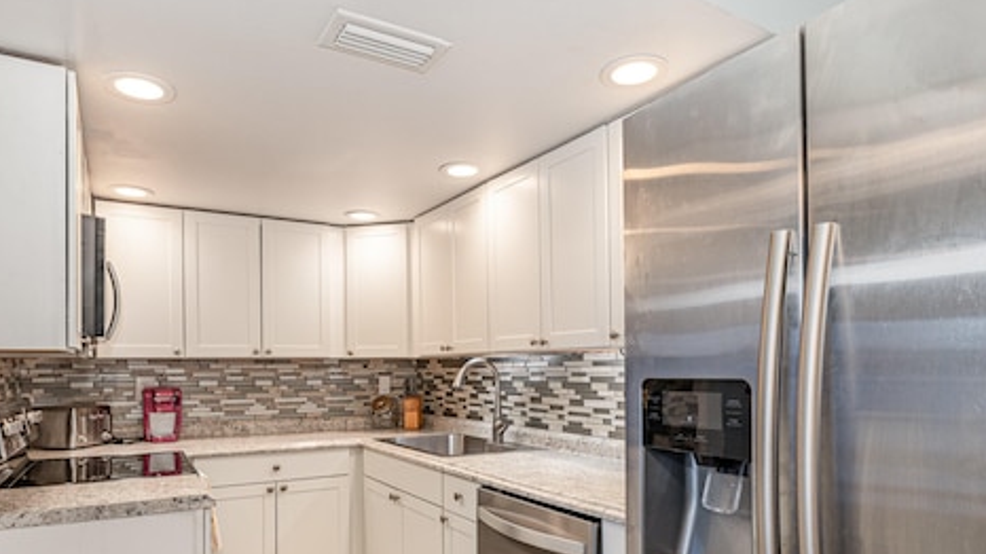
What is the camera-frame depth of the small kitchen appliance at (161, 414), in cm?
336.1
